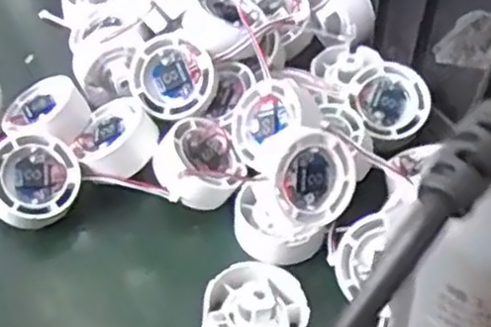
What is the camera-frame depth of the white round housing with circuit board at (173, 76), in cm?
47.3
